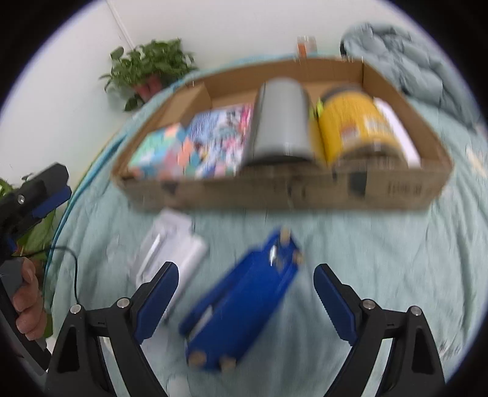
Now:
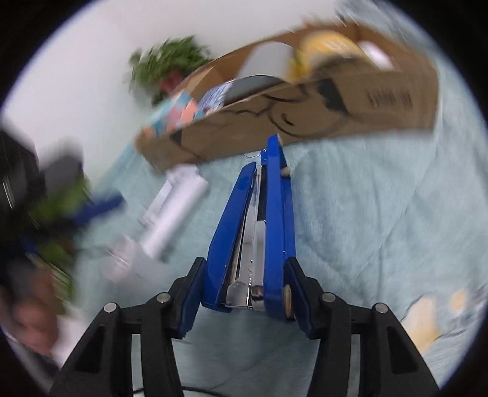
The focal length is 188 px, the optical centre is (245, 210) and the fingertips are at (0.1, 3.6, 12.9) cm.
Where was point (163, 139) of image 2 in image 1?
[152, 183]
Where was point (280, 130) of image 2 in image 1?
[294, 199]
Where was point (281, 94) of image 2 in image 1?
[310, 177]
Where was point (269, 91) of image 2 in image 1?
[300, 173]
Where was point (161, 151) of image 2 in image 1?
[147, 194]
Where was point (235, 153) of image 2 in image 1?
[236, 208]
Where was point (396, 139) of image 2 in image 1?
[398, 219]
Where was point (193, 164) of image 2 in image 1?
[184, 212]
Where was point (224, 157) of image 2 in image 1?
[222, 211]
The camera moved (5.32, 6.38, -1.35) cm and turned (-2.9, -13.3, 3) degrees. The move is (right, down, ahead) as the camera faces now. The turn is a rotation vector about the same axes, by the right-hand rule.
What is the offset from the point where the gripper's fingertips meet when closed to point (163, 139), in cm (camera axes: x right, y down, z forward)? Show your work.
Same point in image 1: (152, 183)
Lens distortion: too large to triangulate
Estimated depth: about 20.9 cm
Right of the camera: about -10.4 cm
Down from the camera: about -8.9 cm
From the fingertips = (right, down, depth) - fingertips = (-10.4, -8.9, 20.9) - (0.1, 3.6, 12.9) = (-10.5, -12.5, 8.0) cm
Would the fingertips close on that exact spot? no
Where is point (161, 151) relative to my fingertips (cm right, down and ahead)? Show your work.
Same point in image 1: (147, 194)
Lens distortion: too large to triangulate
Estimated depth: about 23.3 cm
Right of the camera: about -11.6 cm
Down from the camera: about -8.1 cm
From the fingertips = (right, down, depth) - fingertips = (-11.6, -8.1, 23.3) - (0.1, 3.6, 12.9) = (-11.7, -11.7, 10.4) cm
Would the fingertips close on that exact spot? no
